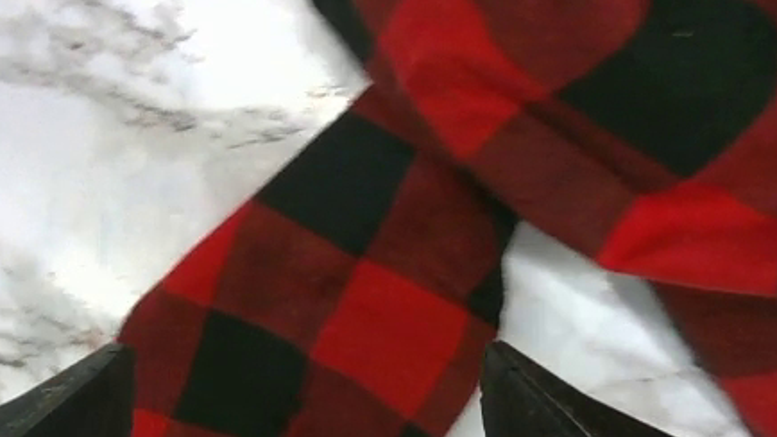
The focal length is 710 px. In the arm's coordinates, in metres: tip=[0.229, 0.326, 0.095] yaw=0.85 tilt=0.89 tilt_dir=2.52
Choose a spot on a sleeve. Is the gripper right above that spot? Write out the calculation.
Sleeve: at (308, 337)
Spot straight below the gripper: (340, 336)
Error right in the image ~ -0.011 m
Error up in the image ~ 0.000 m
Image right, in the arm's axes = (cos(yaw), sin(yaw)) = (cos(0.85), sin(0.85)) = (0.660, 0.751)
Image up, in the arm's axes = (-sin(yaw), cos(yaw)) = (-0.751, 0.660)
Move = error right * image right + error up * image up = -0.011 * (0.660, 0.751) + 0.000 * (-0.751, 0.660) = (-0.007, -0.008) m
New position = tip + move = (0.229, 0.326) + (-0.007, -0.008) = (0.222, 0.318) m
Distance to move = sqrt((-0.007)**2 + (-0.008)**2) = 0.011 m
Lined up (within 0.02 m)? 0.011 < 0.02, so yes
